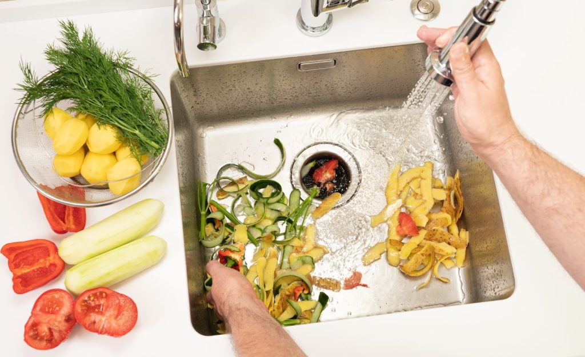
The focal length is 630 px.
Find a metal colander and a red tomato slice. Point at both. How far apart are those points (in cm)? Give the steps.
Metal colander: pixel (44, 155), depth ≈ 88.5 cm
Red tomato slice: pixel (105, 312), depth ≈ 82.9 cm
Gap in the image plane ≈ 23.1 cm
Depth gap = 88.5 − 82.9 = 5.6 cm
Straight-line distance = √(gap in the image plane² + depth gap²) = √(23.1² + 5.6²) = 23.8 cm
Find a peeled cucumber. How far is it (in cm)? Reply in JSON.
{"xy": [112, 232], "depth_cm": 87.4}
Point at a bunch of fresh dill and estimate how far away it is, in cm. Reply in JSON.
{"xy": [97, 90], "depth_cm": 87.6}
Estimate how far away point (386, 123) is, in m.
1.14
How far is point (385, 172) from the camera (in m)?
1.10
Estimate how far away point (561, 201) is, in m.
0.79
